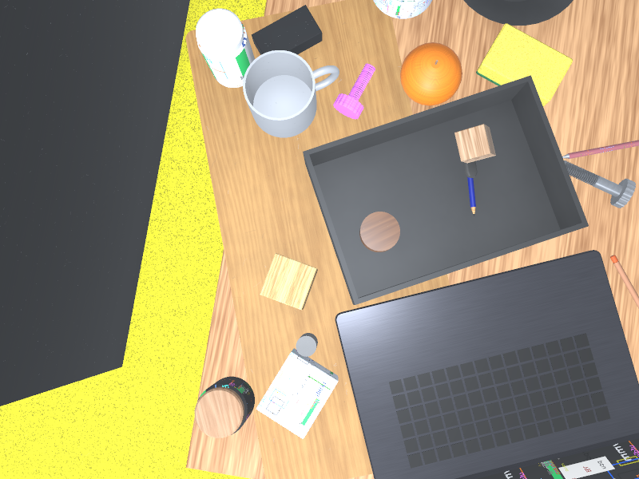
What's the z-distance of point (233, 372) from the camera? Use a full sentence.
Point (233, 372) sits 32.1 inches from the camera.

What's the spatial distance between the box at (289, 33) and the jar at (224, 46)? Use a full sentence.
The straight-line distance between the box at (289, 33) and the jar at (224, 46) is 5.0 inches.

Check whether the distance from the camera to the box at (289, 33) exceeds 20 inches.
yes

which is nearer, the jar at (224, 46) or point (318, 49)
Use a full sentence.
In this photo, of the jar at (224, 46) and point (318, 49), the one closer to the camera is the jar at (224, 46).

is the camera less than 10 inches away from the bolt at (604, 184)
no

